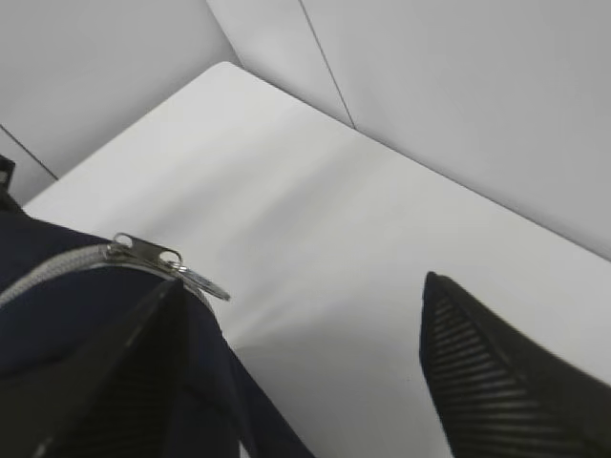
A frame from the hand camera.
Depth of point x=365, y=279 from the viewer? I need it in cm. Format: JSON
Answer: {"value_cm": 35.2}
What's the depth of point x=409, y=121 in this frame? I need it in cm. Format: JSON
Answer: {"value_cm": 39.3}
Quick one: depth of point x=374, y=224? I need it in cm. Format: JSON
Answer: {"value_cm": 38.5}
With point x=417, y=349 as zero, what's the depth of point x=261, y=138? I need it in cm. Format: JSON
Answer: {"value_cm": 28.3}
